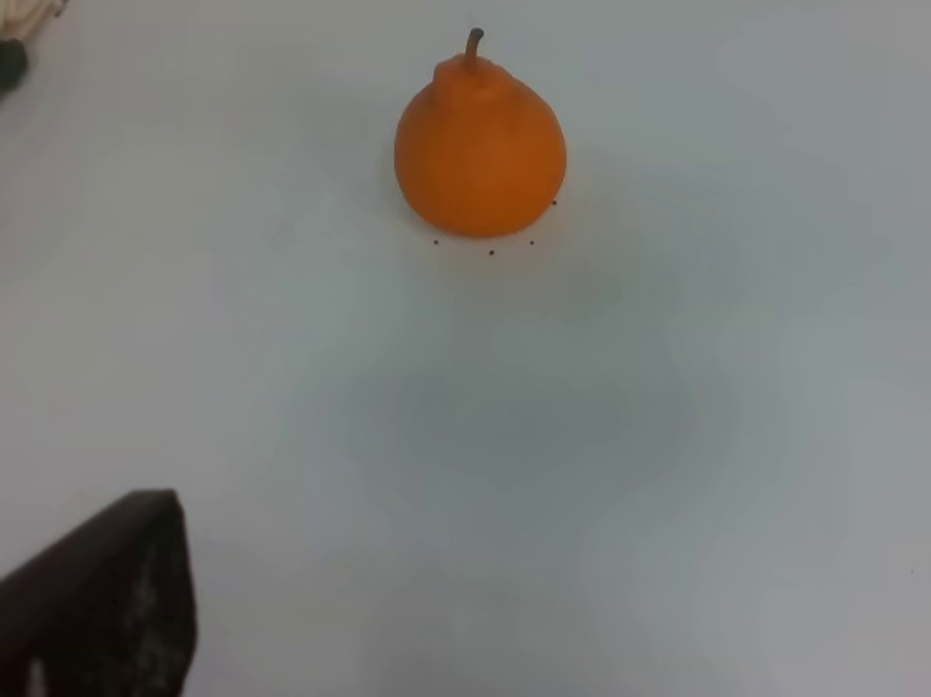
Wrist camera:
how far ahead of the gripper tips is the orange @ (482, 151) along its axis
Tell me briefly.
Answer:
The orange @ (482, 151): 35.3 cm.
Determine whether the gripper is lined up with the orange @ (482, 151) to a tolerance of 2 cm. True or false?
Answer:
false
